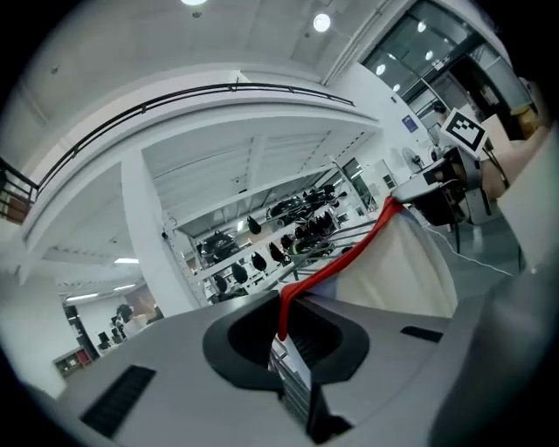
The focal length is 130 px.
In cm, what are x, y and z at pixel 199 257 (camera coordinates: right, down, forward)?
(-85.3, 33.8, 128.1)

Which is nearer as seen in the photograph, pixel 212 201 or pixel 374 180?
pixel 212 201

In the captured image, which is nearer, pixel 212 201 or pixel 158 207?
pixel 158 207

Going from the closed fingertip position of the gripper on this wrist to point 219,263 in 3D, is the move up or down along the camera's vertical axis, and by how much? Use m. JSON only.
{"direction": "down", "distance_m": 0.215}

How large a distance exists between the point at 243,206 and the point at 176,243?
0.752 meters

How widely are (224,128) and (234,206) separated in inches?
33.01

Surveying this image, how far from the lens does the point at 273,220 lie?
1.271 meters

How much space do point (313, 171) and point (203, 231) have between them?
1.416 m

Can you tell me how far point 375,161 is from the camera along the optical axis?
11.546 ft

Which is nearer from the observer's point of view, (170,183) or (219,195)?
(170,183)

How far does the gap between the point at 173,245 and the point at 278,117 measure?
5.649ft

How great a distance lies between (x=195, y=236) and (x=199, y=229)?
0.202 metres

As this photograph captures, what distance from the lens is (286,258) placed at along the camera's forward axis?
169.8 centimetres

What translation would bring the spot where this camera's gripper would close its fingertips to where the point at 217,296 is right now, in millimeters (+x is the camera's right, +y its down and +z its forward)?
(-420, 425, 676)

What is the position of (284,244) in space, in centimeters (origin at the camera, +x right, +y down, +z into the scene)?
(7.2, 25.5, 174.2)

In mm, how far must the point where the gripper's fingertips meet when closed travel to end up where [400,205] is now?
206

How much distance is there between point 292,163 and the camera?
10.774 feet

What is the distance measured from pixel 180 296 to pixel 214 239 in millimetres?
484

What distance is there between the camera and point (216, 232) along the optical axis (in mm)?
1496

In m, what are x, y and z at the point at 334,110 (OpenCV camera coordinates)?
(1.067, -2.202, 1.925)

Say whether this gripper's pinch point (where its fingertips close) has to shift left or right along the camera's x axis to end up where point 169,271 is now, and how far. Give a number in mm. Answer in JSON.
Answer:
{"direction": "left", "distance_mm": 693}

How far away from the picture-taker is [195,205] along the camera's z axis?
8.471ft

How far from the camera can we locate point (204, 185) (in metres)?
2.215

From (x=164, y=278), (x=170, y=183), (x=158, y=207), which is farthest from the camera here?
(x=170, y=183)

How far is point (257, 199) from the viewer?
1.419 meters

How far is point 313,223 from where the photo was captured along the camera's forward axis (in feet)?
6.345

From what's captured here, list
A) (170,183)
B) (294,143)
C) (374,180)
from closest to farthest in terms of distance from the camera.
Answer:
1. (170,183)
2. (294,143)
3. (374,180)
